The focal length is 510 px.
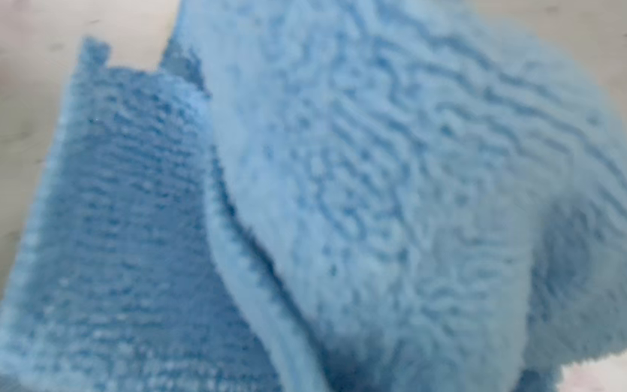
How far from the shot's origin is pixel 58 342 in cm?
7.4

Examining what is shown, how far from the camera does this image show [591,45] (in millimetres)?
142

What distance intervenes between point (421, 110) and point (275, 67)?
0.018 metres

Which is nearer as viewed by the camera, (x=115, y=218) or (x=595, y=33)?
(x=115, y=218)

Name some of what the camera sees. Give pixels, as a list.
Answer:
- blue cloth [387, 144]

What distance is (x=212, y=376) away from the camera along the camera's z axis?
7.8 centimetres

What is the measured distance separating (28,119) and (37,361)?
0.142m

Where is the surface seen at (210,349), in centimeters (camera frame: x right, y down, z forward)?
(-1.3, 1.9, 7.8)

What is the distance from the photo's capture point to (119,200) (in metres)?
0.078

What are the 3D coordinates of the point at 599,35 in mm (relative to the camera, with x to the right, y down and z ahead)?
(89, -46, 140)

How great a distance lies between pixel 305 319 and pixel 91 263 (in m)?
0.030

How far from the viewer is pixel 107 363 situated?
0.245ft

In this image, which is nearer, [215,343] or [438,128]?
[438,128]

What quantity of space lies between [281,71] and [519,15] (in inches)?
4.50

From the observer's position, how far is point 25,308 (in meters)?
0.074

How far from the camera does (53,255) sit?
0.075 m

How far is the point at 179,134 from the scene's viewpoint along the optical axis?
0.079 m
